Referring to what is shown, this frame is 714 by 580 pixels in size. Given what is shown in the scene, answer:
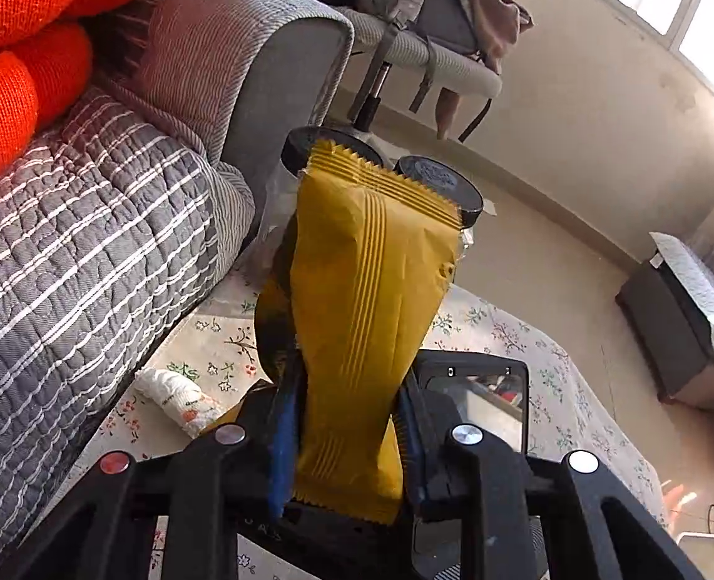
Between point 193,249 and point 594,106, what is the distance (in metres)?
1.72

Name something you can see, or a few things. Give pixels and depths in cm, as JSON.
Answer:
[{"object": "yellow wrapper", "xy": [363, 304], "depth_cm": 9.5}]

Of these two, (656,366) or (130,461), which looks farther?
(656,366)

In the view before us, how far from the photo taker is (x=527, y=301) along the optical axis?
3.540 feet

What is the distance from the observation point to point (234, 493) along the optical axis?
63mm

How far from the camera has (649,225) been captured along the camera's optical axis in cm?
149.8

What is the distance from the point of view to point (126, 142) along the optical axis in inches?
9.46

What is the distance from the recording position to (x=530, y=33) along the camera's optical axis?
3.996 feet

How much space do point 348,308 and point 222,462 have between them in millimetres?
47

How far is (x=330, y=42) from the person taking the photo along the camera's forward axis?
34.6cm

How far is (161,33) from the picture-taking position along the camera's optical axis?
0.24 m

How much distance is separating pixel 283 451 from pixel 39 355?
183 millimetres

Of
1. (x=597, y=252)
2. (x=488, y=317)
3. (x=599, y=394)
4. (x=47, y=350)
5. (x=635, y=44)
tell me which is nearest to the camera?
(x=47, y=350)

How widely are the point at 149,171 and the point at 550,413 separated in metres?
0.48

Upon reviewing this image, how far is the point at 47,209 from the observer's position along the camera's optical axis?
18.4 centimetres

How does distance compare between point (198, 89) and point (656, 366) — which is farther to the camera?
point (656, 366)

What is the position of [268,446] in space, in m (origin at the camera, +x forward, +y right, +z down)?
(0.075, -0.018, 0.033)

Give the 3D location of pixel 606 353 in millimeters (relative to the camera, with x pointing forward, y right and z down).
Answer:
(1058, 813, 217)
